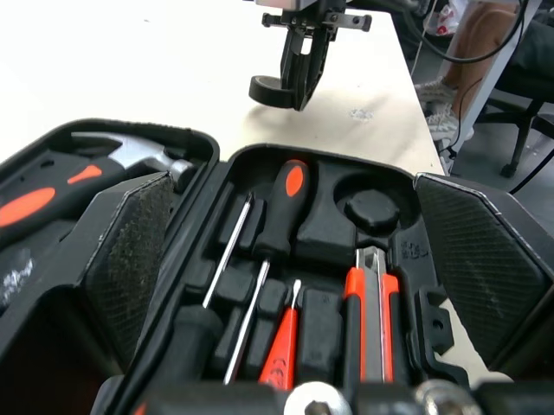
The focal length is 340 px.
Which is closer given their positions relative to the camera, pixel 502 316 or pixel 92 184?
pixel 502 316

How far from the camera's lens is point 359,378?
150 mm

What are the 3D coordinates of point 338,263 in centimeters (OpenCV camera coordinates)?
(3.6, 3.2, 20.1)

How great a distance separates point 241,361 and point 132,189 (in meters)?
0.113

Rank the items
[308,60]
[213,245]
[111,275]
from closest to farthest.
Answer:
[111,275], [213,245], [308,60]

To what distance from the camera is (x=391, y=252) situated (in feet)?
0.660

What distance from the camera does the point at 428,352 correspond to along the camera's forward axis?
15.2cm

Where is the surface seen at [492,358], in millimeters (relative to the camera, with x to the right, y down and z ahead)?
(42, 30, 67)

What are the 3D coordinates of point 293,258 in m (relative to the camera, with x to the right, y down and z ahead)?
(0.009, 0.030, 0.203)

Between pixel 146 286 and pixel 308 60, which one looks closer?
pixel 146 286

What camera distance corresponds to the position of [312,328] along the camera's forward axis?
0.166 metres

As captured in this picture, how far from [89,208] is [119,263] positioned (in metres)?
0.013

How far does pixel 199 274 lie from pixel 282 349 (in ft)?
0.190

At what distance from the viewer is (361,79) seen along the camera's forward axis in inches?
17.24

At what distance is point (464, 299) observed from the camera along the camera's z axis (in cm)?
7.6

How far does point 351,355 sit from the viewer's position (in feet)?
0.513

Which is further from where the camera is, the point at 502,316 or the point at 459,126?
the point at 459,126

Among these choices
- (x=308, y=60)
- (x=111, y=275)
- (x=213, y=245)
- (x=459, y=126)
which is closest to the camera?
(x=111, y=275)

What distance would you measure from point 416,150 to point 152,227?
0.304m

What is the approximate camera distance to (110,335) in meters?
0.062

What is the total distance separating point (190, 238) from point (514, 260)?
0.160 metres

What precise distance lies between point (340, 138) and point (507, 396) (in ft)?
0.995

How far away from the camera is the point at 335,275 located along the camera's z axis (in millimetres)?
204
